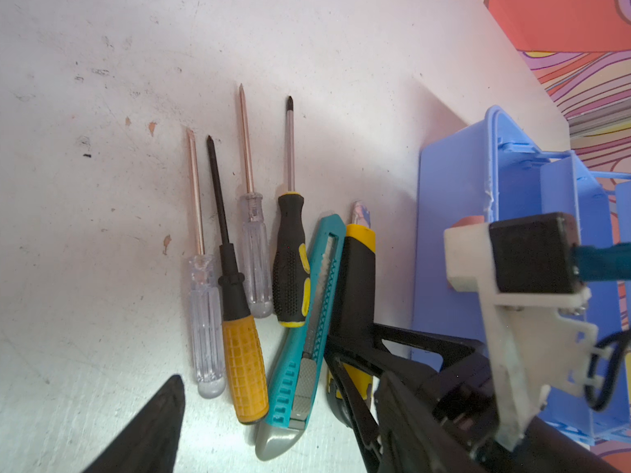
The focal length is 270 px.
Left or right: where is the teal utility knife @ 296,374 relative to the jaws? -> Looks like right.
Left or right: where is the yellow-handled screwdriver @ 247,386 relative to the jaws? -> Looks like left.
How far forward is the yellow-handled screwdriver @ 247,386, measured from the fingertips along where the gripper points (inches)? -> The yellow-handled screwdriver @ 247,386: 1.6 inches.
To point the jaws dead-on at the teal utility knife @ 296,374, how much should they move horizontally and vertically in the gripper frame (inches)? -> Shift 0.5 inches right and 2.8 inches down.
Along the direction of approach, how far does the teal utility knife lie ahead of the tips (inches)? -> Roughly 2.5 inches ahead of the tips.
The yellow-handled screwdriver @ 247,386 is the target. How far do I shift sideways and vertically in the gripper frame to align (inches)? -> Go 0.6 inches left and 2.1 inches down.
